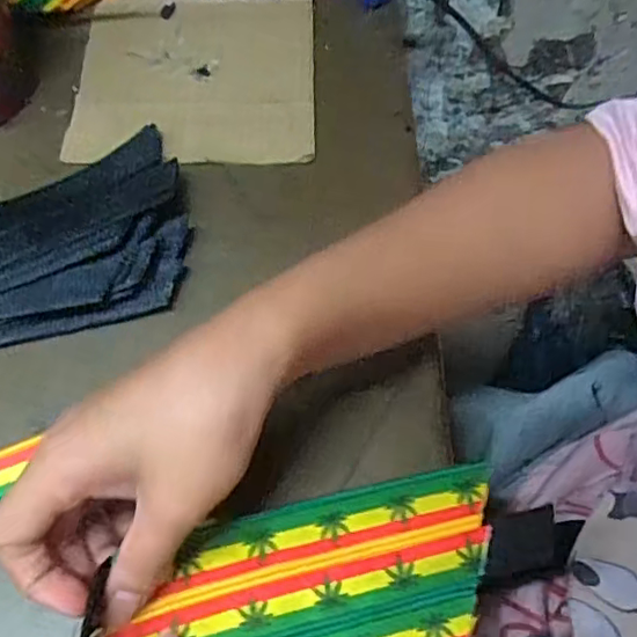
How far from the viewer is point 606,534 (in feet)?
1.168

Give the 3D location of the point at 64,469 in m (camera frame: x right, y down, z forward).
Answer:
(-0.085, 0.051, 0.221)

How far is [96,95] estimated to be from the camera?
44.1 centimetres

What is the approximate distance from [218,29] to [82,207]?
7.18 inches

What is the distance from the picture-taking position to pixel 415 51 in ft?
1.872

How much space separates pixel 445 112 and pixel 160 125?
0.859 feet

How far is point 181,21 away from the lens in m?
0.481

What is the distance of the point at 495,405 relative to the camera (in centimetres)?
47.2

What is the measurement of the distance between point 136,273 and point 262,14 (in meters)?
0.237

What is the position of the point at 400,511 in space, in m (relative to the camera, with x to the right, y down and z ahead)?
(0.036, 0.087, 0.297)

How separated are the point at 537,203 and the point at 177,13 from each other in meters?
0.316

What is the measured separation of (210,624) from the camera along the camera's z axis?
0.268 meters

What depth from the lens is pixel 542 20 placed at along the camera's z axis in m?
0.491

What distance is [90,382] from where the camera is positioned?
0.337 meters

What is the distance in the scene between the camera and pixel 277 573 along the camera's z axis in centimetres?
27.8

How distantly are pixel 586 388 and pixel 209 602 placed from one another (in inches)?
12.22

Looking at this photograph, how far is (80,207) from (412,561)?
0.827ft

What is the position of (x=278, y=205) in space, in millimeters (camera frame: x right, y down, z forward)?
(-24, -66, 400)
